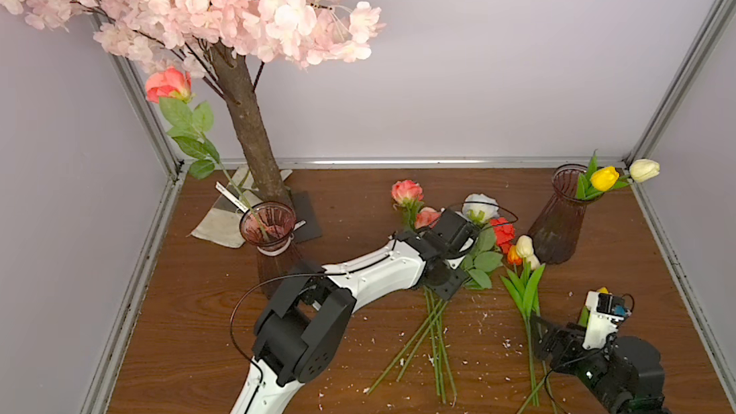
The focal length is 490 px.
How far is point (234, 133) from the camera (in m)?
0.896
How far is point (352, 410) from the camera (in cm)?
85.6
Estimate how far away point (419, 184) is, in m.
1.134
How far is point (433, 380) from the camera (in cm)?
88.1
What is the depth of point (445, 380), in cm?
87.0
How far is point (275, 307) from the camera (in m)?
0.601
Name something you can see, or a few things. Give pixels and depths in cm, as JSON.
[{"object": "white tulip", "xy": [643, 170], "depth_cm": 82.2}, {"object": "pink orange rose", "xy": [188, 123], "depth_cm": 78.7}, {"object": "orange tulip", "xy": [513, 254], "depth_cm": 101.7}, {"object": "beige paper sheet", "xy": [217, 225], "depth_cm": 112.8}]
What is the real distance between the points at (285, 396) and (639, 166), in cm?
67.1
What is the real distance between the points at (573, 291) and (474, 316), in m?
0.221
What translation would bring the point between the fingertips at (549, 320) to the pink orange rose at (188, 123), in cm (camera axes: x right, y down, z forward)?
-60.9, -33.6, -7.1
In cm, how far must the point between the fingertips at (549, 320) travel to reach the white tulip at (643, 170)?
30.2
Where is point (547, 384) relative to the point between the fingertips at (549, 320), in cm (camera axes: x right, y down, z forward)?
0.0, 11.7, 1.3
